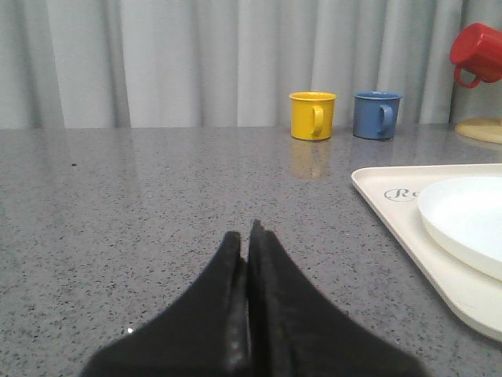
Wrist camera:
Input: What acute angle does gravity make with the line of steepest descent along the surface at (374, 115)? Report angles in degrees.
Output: ~2 degrees
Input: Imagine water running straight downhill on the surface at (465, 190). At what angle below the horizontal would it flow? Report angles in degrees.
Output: ~42 degrees
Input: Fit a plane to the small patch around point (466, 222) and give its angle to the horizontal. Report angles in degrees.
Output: ~3 degrees
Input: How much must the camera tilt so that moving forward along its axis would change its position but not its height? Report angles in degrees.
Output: ~22 degrees
